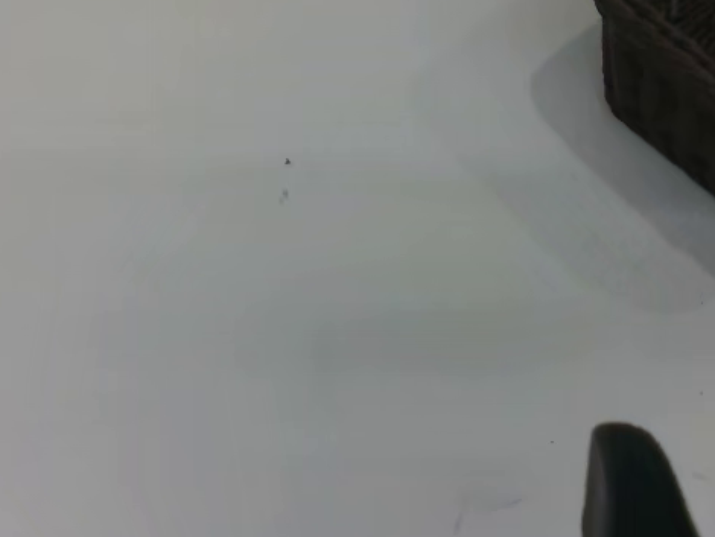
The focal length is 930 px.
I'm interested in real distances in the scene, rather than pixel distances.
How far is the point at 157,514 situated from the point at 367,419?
0.10 metres

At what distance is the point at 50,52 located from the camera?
55.8cm

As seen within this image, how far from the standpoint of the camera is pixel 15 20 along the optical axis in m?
0.57

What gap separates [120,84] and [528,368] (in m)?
0.28

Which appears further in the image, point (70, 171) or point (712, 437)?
point (70, 171)

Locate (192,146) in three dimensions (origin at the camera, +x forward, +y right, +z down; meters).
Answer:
(0.522, -0.091, -0.067)

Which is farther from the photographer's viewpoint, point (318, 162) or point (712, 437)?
point (318, 162)

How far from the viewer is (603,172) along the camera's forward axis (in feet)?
1.63

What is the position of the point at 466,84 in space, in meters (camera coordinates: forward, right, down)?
(0.531, 0.062, -0.105)

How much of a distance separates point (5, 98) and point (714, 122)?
0.38 m

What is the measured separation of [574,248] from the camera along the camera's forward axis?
1.568ft

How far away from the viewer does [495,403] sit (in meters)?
0.44

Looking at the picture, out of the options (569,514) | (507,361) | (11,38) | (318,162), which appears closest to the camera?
(569,514)

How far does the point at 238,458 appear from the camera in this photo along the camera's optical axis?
0.44 metres

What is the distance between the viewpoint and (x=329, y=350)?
461 millimetres

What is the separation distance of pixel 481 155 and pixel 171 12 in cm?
20.8

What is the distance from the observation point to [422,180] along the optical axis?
0.50 meters

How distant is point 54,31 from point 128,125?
86 mm

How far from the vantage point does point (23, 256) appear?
0.50 m

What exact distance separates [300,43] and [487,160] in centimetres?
13.5

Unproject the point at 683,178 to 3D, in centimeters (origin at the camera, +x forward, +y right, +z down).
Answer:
(49.3, 17.5, -4.8)

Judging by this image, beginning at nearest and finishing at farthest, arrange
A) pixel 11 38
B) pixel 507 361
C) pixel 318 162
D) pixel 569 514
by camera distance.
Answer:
1. pixel 569 514
2. pixel 507 361
3. pixel 318 162
4. pixel 11 38

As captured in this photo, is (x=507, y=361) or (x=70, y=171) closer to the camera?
(x=507, y=361)
